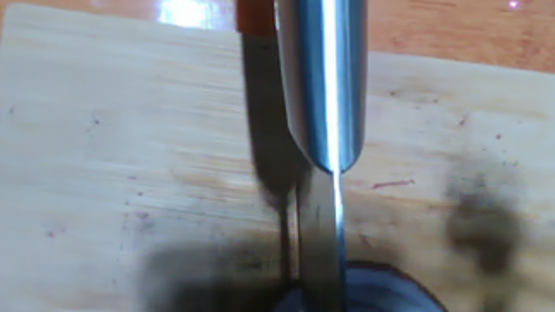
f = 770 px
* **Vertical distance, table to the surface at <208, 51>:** 0.016 metres
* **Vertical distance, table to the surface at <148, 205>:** 0.017 metres
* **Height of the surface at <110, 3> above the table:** 0.000 metres
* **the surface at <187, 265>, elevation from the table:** 0.017 metres
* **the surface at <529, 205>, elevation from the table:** 0.016 metres
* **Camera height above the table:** 0.308 metres
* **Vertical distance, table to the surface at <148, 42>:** 0.016 metres
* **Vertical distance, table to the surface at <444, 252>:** 0.017 metres
